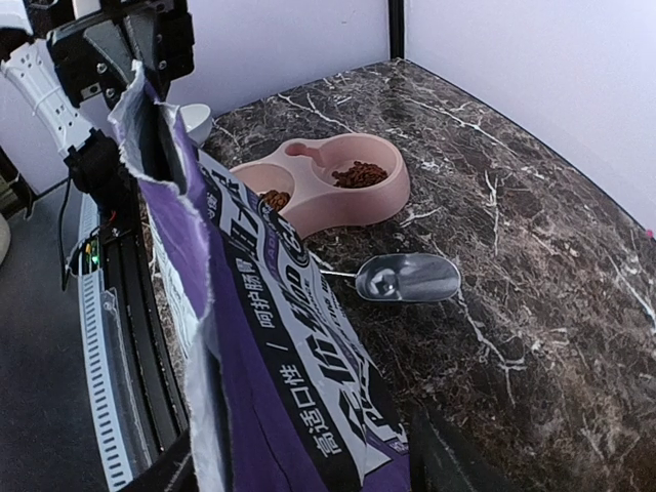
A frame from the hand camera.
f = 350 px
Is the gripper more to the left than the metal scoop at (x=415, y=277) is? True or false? True.
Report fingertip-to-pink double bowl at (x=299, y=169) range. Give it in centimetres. 42.5
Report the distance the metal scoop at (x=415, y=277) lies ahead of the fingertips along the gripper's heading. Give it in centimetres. 24.8
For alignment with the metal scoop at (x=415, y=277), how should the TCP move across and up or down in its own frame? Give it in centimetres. 10.0 right; 9.5 down
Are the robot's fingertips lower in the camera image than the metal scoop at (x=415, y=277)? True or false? True.
